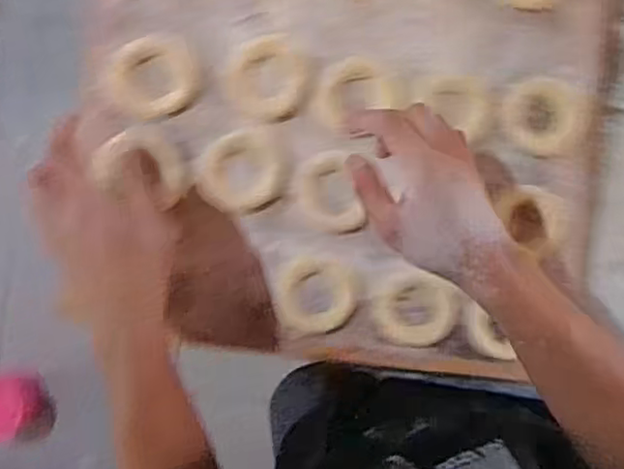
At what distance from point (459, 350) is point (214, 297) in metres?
0.212

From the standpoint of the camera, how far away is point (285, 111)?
541mm

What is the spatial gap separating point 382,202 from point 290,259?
4.96 inches

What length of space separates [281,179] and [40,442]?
1.250 metres

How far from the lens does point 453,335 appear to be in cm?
54.3

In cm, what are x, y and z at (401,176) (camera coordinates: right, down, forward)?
(6.1, -3.9, 43.4)

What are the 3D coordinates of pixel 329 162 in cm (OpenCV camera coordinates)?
(1.5, -6.0, 53.5)

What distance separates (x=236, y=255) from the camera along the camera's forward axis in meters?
0.550

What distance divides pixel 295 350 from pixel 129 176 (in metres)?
0.197

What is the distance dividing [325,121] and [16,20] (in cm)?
146.7

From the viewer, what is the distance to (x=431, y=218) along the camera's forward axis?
42.5 centimetres

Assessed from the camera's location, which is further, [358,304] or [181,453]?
[358,304]

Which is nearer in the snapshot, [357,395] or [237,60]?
[237,60]

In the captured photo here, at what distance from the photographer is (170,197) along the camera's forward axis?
1.733 ft

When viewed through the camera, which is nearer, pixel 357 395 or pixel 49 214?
pixel 49 214

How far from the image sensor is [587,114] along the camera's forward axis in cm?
56.0

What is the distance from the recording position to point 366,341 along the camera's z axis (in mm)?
545

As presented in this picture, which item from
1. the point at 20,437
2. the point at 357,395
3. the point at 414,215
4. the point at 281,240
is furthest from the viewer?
the point at 20,437

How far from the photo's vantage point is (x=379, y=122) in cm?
44.5

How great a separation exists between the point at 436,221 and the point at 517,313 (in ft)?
0.269

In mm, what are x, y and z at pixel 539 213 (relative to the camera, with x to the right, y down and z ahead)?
(193, -18, 542)

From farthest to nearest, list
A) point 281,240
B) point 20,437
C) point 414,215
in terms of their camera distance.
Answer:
point 20,437 → point 281,240 → point 414,215

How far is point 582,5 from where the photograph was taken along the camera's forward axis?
0.543 metres
